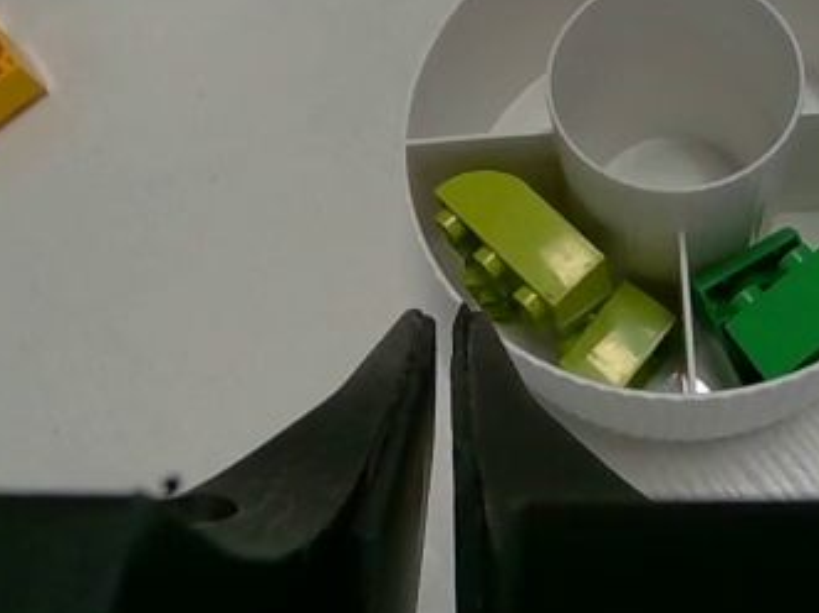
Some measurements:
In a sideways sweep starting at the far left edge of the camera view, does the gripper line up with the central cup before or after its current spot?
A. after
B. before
A
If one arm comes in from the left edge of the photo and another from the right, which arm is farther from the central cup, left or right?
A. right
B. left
B
